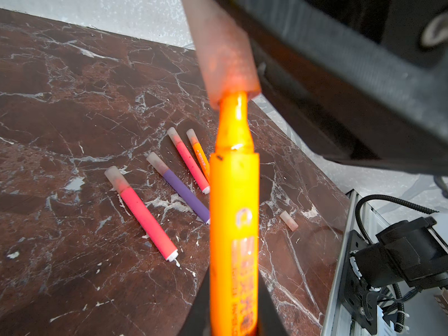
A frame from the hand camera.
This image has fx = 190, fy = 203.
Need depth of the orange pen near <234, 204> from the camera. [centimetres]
5.2
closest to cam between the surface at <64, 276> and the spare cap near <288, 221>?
surface at <64, 276>
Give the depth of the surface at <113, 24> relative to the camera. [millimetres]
505
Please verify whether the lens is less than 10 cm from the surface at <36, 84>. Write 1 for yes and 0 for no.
0
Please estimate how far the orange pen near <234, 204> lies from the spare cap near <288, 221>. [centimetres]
34.1
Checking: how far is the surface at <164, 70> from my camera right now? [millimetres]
489
